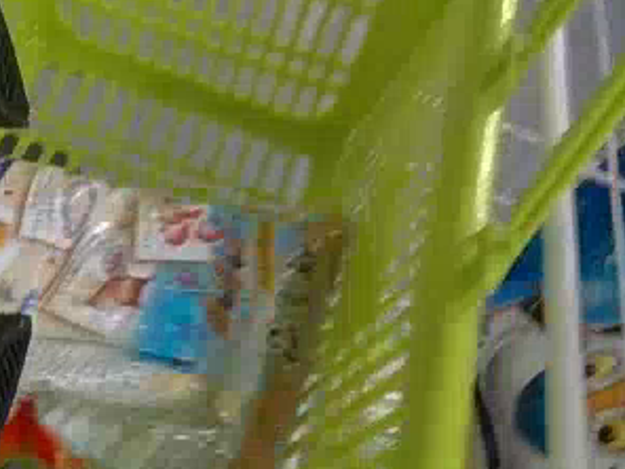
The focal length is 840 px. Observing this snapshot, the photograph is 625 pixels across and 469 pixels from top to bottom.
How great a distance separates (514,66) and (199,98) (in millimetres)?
251

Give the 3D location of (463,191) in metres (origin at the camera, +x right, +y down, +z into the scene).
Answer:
(0.046, -0.013, 0.252)

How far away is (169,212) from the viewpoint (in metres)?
0.41

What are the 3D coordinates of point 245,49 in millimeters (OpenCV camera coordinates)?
(-35, -99, 444)

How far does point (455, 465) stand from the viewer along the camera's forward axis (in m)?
0.21

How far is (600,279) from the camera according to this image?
46.5 centimetres

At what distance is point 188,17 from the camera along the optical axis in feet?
1.44

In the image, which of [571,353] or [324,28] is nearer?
[571,353]

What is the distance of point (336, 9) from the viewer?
411 millimetres

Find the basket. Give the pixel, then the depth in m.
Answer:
[488,117], 0.264 m

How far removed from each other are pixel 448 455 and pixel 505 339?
304 millimetres

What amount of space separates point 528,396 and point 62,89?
1.052 feet

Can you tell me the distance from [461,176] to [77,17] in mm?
283

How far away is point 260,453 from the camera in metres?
0.37

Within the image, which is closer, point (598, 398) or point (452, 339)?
point (452, 339)

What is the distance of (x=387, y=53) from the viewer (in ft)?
1.37

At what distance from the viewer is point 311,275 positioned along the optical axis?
41.0cm
